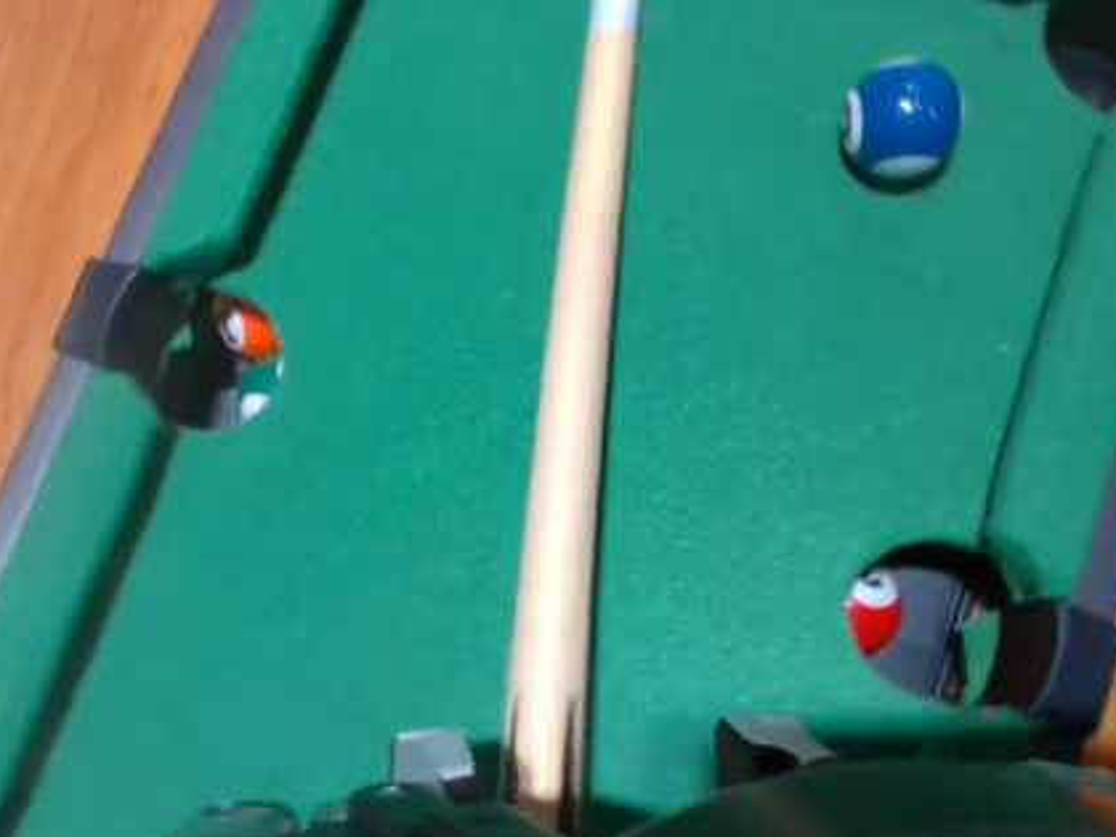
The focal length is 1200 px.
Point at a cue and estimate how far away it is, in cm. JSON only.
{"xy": [543, 782], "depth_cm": 23.6}
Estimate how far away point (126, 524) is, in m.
0.276
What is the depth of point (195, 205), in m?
0.281
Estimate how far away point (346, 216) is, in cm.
29.3
